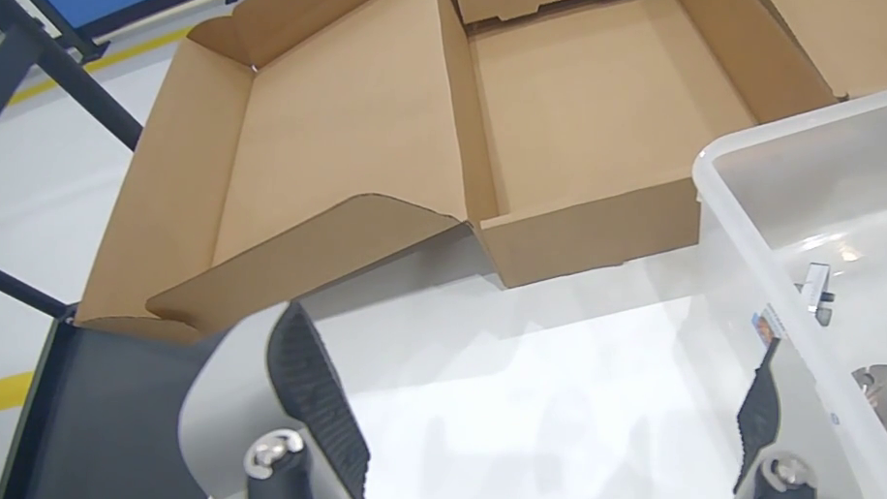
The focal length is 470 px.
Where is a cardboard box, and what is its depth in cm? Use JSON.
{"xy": [543, 94], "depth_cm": 38.3}
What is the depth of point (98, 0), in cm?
102.1
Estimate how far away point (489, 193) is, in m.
0.318
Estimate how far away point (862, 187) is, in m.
0.265
